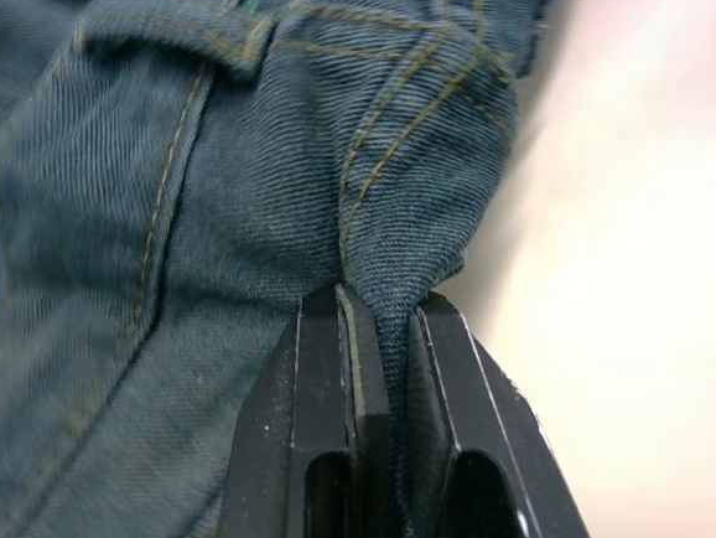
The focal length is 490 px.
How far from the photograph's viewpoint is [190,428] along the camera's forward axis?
9.4 cm

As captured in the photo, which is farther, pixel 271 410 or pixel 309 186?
pixel 309 186

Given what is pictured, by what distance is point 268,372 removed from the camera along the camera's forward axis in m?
0.068

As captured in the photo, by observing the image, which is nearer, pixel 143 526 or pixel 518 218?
pixel 143 526

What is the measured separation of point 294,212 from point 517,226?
0.061 meters

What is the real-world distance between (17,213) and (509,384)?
0.108m

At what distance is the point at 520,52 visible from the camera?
105 mm

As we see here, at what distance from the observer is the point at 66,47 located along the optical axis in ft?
0.352

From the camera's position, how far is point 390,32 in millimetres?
93

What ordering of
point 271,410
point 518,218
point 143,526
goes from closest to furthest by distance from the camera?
point 271,410 → point 143,526 → point 518,218

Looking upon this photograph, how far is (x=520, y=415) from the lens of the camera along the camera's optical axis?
0.063 metres

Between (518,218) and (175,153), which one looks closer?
(175,153)

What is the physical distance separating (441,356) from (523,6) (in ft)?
0.265

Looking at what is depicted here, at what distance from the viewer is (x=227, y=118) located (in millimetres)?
101

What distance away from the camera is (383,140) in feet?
0.291

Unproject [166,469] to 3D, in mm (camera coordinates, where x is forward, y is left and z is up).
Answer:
(91, 36, -38)

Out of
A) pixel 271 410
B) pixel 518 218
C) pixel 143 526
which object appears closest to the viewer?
pixel 271 410

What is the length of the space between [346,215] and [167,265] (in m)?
0.042

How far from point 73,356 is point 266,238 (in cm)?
5.3

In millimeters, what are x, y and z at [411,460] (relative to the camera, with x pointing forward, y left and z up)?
(71, -8, -28)

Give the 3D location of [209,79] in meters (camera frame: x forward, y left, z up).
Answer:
(0.101, 0.031, 0.039)

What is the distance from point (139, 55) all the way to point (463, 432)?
0.100 metres

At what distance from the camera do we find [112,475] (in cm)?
9.3
